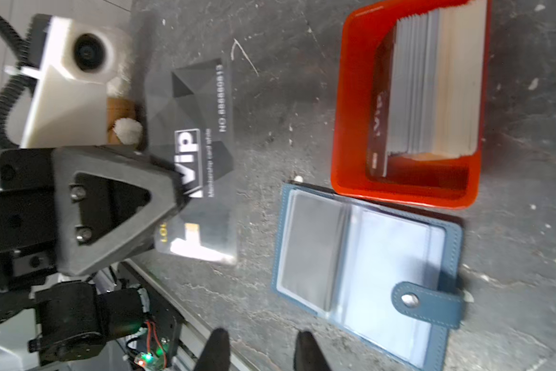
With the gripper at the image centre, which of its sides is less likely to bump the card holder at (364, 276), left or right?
Left.
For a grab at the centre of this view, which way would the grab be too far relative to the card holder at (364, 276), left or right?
Left.
